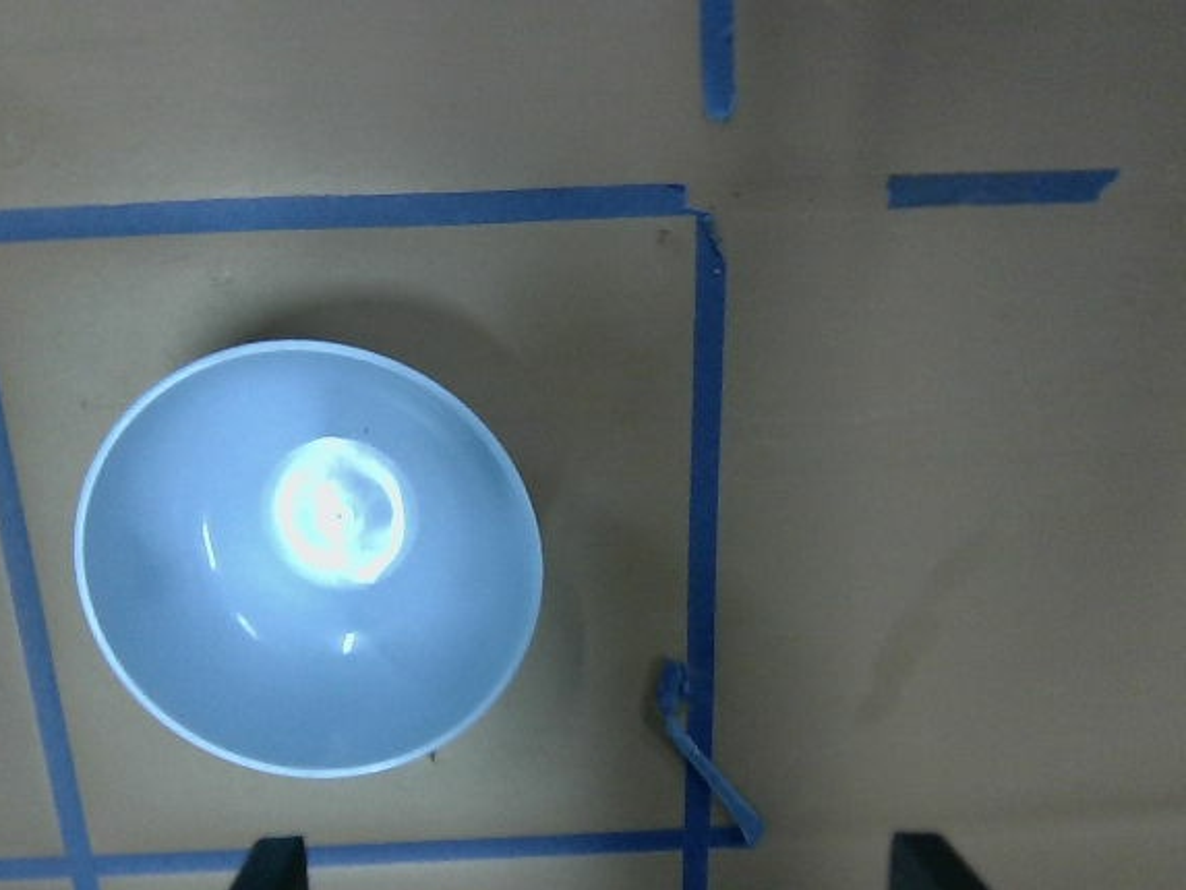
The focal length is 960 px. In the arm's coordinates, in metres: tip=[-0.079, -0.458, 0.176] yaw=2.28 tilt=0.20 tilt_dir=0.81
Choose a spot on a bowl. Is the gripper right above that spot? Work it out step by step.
Bowl: pixel (309, 547)
Spot straight below the gripper: (553, 507)
Gap right in the image ≈ -0.085 m
Gap up in the image ≈ -0.011 m
Image right, in the arm's axes = (cos(yaw), sin(yaw)) = (cos(2.28), sin(2.28)) = (-0.651, 0.759)
Image up, in the arm's axes = (-sin(yaw), cos(yaw)) = (-0.759, -0.651)
Move = gap right × image right + gap up × image up = -0.085 × (-0.651, 0.759) + (-0.011) × (-0.759, -0.651) = (0.064, -0.057) m
Target = tip + move = (-0.079, -0.458) + (0.064, -0.057) = (-0.015, -0.515) m
Length of the move = √(0.064² + (-0.057)²) = 0.086 m
Lined up (within 0.02 m)? 0.086 ≥ 0.02, so no
